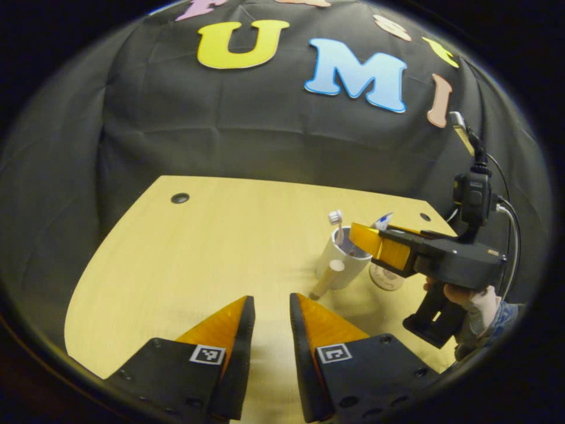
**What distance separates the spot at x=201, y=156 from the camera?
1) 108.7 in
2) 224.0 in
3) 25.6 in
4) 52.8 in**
3

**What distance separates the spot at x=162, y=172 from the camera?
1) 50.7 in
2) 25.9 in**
2

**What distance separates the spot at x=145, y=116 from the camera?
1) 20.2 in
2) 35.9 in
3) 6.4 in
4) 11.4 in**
1

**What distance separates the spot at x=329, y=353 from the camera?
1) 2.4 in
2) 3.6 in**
1

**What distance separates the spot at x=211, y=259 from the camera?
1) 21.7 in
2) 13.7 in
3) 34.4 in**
2

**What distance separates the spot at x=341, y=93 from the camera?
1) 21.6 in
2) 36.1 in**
1

